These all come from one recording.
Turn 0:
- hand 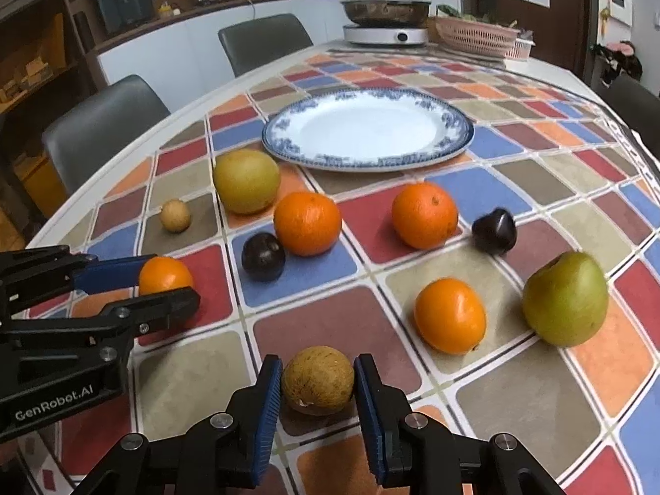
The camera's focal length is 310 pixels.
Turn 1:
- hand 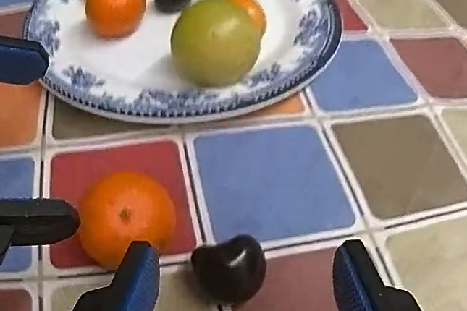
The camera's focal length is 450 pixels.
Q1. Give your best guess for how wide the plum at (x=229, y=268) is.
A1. approx. 0.029 m

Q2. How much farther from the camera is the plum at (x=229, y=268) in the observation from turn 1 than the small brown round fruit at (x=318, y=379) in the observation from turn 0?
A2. 0.059 m

